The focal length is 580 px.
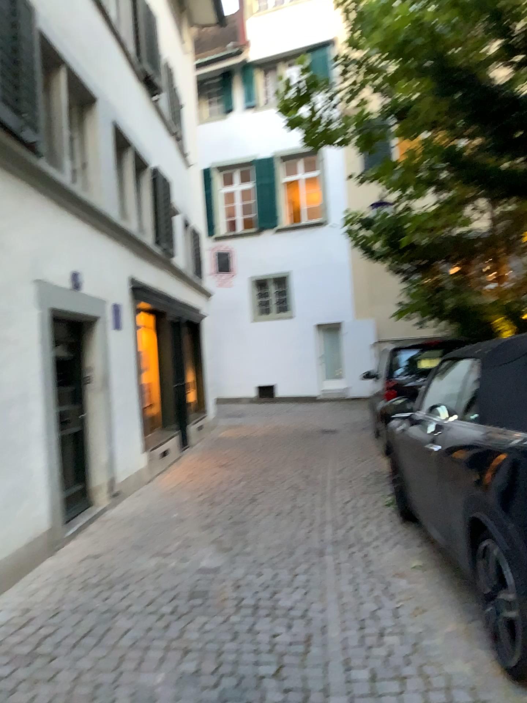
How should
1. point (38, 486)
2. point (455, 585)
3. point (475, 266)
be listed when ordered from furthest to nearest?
point (38, 486), point (475, 266), point (455, 585)

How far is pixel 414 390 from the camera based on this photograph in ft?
14.0

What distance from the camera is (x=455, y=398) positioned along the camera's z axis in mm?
3232

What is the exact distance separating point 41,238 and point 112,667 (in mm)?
3159

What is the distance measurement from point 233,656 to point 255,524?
2.20 meters

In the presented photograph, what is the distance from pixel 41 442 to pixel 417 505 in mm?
2764

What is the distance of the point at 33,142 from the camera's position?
13.8ft

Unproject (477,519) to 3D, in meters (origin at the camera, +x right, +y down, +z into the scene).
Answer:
(0.95, 0.77, 2.57)

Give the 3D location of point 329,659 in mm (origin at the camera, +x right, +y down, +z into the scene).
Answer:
(309, 1450, 2689)

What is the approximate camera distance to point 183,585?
366 centimetres

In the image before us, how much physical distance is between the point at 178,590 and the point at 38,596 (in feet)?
2.82

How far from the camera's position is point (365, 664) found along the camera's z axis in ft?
8.58

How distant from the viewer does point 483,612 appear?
2674 millimetres

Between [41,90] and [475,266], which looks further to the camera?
[41,90]

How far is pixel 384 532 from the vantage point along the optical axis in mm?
4484

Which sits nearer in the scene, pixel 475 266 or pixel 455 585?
pixel 455 585

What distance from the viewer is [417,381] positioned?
13.9ft

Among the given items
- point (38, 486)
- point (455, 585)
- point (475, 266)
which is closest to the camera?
point (455, 585)

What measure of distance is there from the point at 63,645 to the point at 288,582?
1390mm

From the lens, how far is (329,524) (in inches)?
189

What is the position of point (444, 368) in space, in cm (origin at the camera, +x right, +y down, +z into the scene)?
(114, 15, 367)

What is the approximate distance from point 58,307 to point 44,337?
0.45 meters

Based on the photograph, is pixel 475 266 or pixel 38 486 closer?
pixel 475 266
